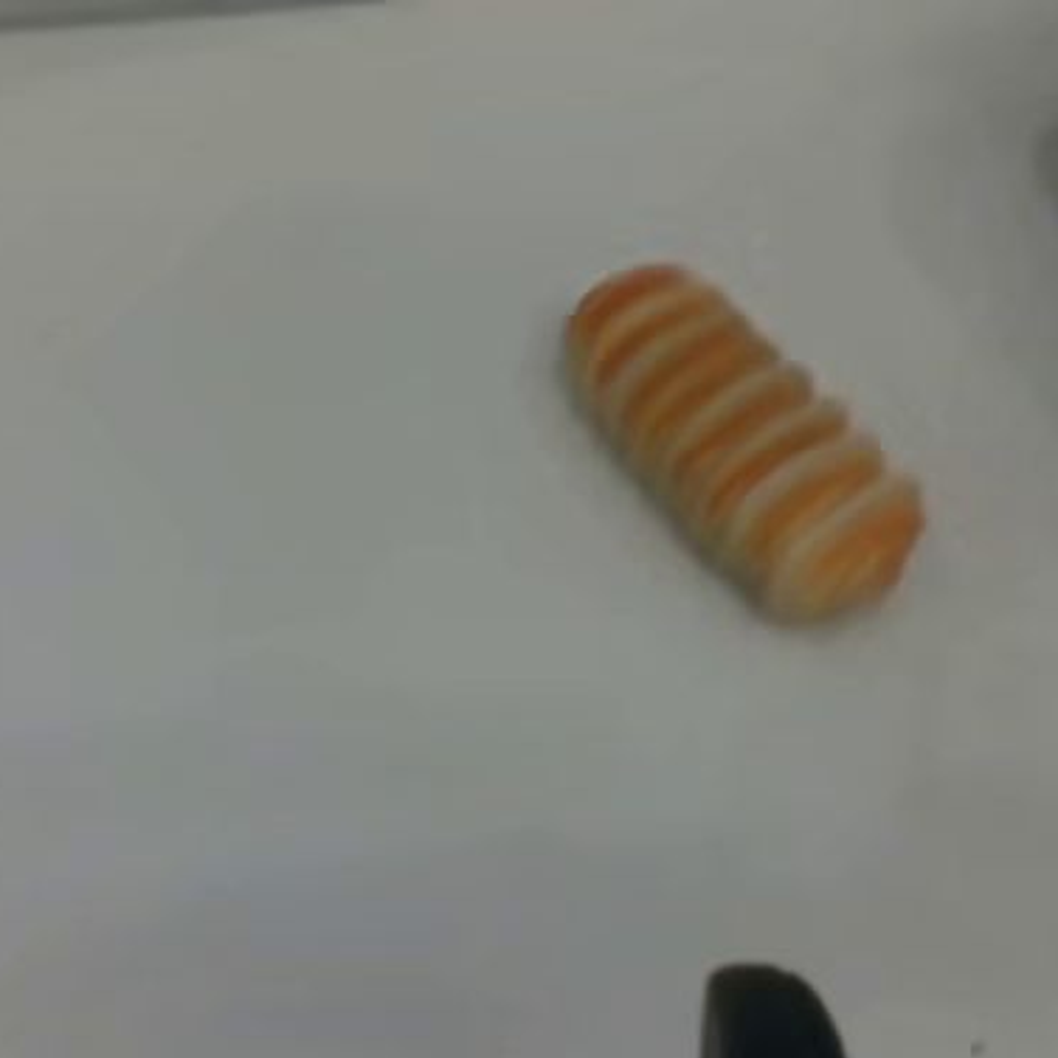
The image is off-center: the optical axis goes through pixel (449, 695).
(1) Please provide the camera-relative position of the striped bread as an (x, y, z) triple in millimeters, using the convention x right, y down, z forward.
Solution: (101, -62, 521)
